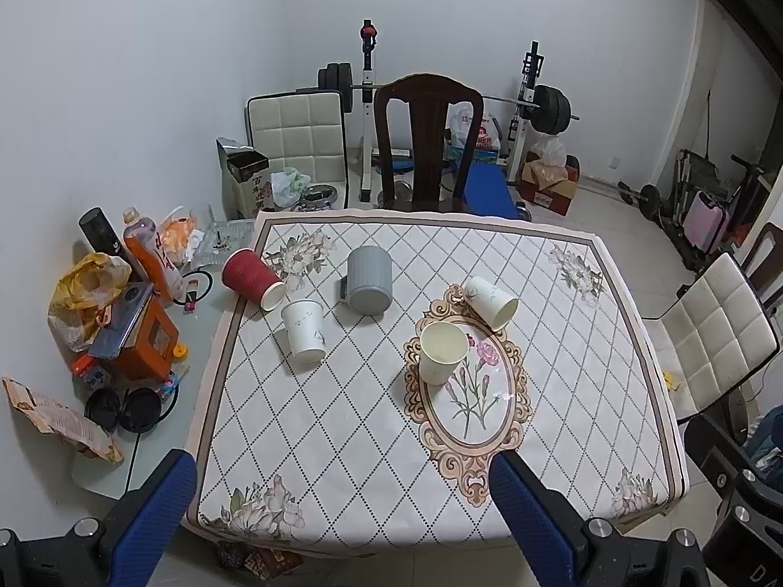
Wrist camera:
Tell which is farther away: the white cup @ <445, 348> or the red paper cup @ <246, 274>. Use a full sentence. Between the white cup @ <445, 348> and the red paper cup @ <246, 274>, the greater distance from the camera belongs to the red paper cup.
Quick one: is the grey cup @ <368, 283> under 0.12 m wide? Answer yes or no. Yes.
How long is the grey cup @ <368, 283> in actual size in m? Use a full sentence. The longest visible dimension of the grey cup @ <368, 283> is 0.127 m.
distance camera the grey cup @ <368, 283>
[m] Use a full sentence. The distance between the lens and the grey cup @ <368, 283> is 0.587 m.
